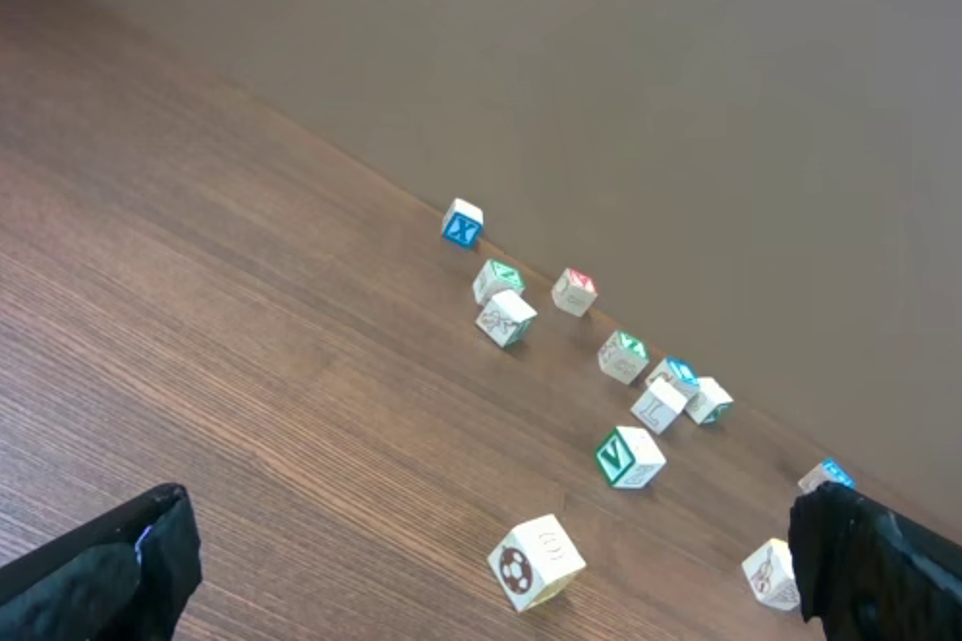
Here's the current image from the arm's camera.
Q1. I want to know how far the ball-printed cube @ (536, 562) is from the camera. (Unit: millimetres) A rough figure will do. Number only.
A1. 292

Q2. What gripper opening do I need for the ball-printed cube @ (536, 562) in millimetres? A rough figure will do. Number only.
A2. 39

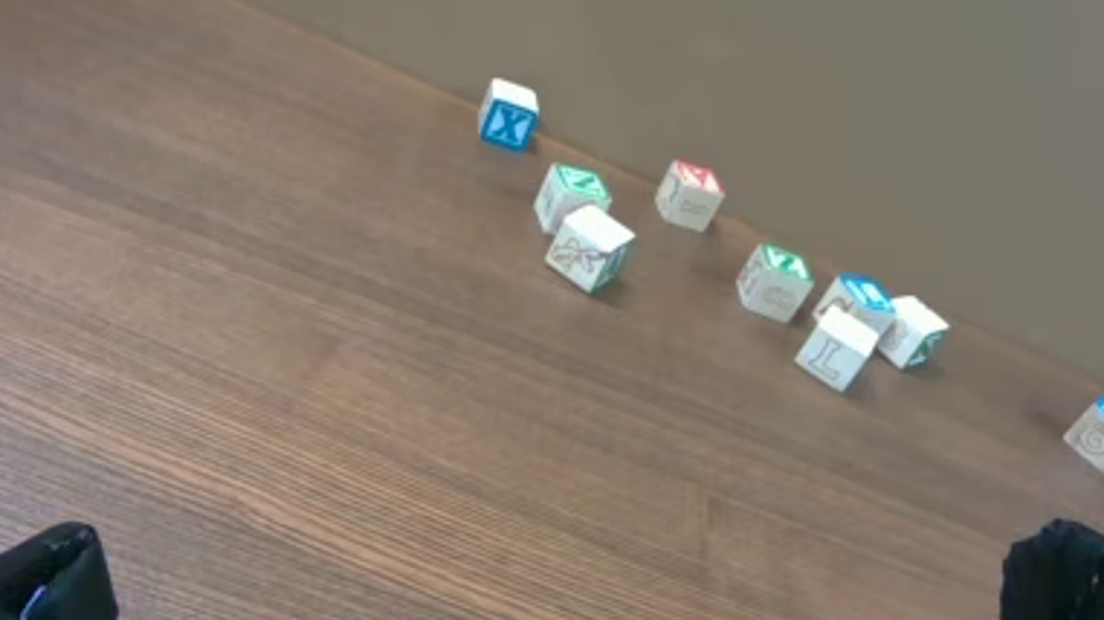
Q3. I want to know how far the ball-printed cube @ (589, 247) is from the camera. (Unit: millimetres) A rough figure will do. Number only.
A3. 474

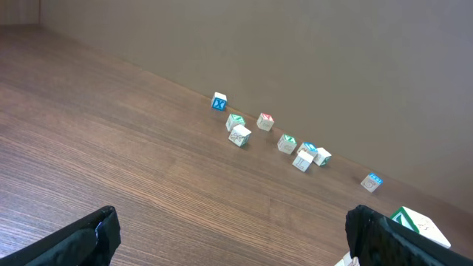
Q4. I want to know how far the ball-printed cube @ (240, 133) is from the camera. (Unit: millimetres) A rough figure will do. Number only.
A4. 475

